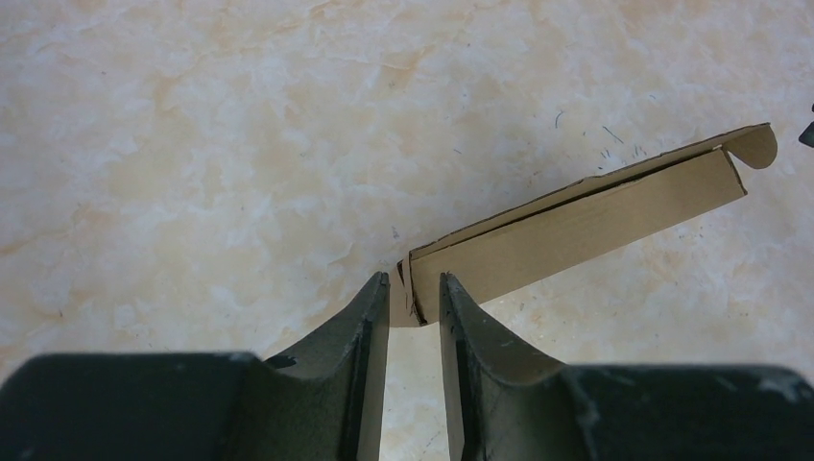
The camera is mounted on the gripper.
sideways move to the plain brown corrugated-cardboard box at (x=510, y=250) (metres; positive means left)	-0.046
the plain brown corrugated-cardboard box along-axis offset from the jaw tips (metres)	0.038
